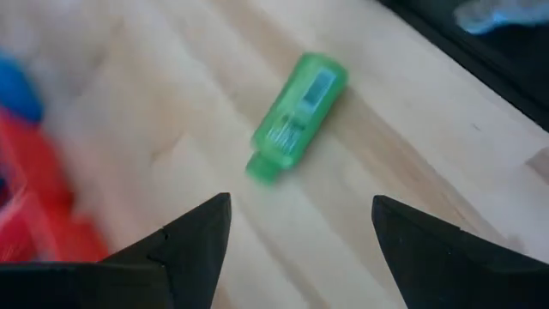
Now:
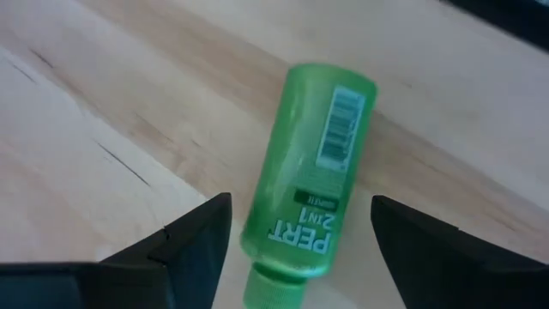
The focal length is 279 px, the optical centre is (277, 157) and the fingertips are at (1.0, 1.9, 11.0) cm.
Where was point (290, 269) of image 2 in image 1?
[272, 157]
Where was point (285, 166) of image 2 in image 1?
[283, 101]
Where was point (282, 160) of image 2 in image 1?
[282, 98]
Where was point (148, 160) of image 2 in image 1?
[219, 93]
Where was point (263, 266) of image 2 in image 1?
[259, 152]
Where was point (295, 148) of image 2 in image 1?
[290, 93]
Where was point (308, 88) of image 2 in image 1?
[308, 66]
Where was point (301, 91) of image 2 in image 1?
[304, 67]
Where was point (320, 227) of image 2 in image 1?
[291, 136]
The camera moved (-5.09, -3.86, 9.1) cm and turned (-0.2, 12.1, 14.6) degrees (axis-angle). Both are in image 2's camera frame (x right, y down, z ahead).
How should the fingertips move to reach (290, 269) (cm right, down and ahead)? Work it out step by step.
In image 1: (272, 157)
Lens distortion: small
Without the rotation = (272, 157) rotated by (0.2, -12.1, -14.6) degrees = (213, 165)
Shift in y = 165 - 269 = -104 px
Pixels from centre = 165 - 157 = 8 px
Depth = (focal length * move down - pixels from centre * move ahead) / shift = (279 * (-3.86) - 8 * 9.1) / (-104) = (-1076.94 - 72.8) / (-104) = -1149.74 / (-104) = 11.1 cm
Right of the camera = (x - centre x) * depth / focal length = (290 - 277) * 11.1 / 279 = 0.5 cm
Down from the camera = (y - centre y) * depth / focal length = (269 - 157) * 11.1 / 279 = 4.5 cm
Offset = (right, down, depth) - fingertips = (0.5, 4.5, 11.1) - (1.0, 1.9, 11.0) = (-0.5, 2.6, 0.1) cm
Between the fingers? no
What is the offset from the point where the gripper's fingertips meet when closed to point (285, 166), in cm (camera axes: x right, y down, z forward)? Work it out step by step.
In image 1: (283, 101)
Lens distortion: small
Without the rotation = (283, 101) rotated by (0.2, -12.1, -14.6) degrees = (209, 107)
Shift in x = 209 - 285 = -76 px
Pixels from centre = 209 - 277 = -68 px
Depth = (focal length * move right - pixels from centre * move ahead) / shift = (279 * (-5.09) - (-68) * 9.1) / (-76) = (-1420.11 - (-618.8)) / (-76) = -801.31 / (-76) = 10.5 cm
Right of the camera = (x - centre x) * depth / focal length = (285 - 277) * 10.5 / 279 = 0.3 cm
Down from the camera = (y - centre y) * depth / focal length = (166 - 157) * 10.5 / 279 = 0.3 cm
Offset = (right, down, depth) - fingertips = (0.3, 0.3, 10.5) - (1.0, 1.9, 11.0) = (-0.7, -1.6, -0.5) cm
Between the fingers? maybe
